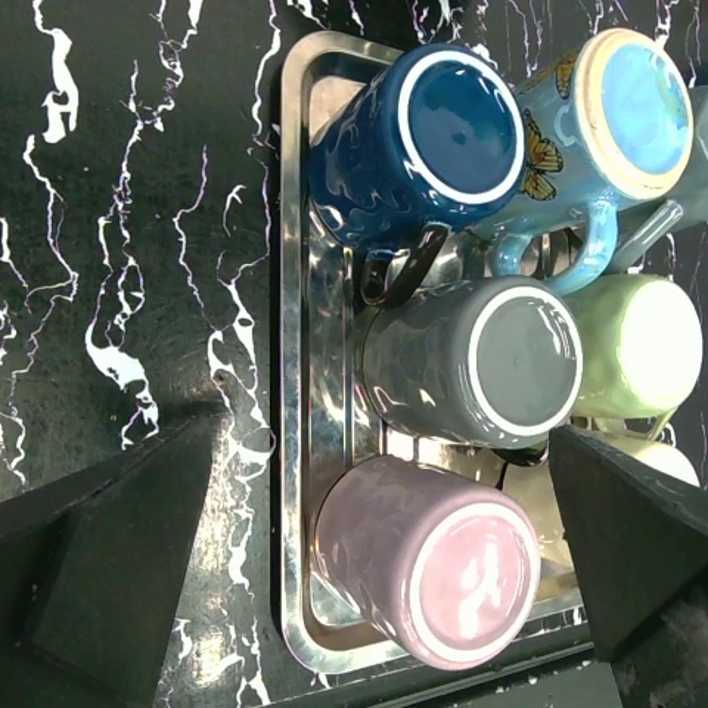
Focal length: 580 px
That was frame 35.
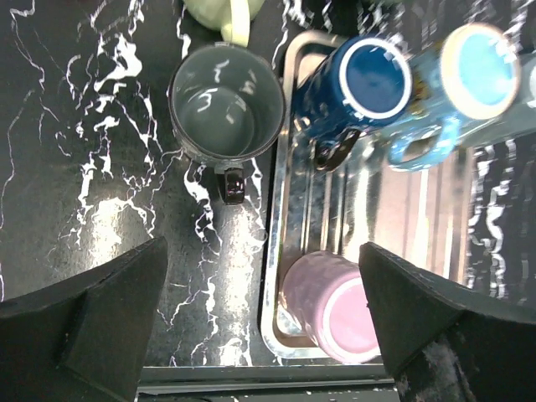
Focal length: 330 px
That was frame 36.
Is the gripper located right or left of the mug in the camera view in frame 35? left
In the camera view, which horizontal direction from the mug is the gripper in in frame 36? left
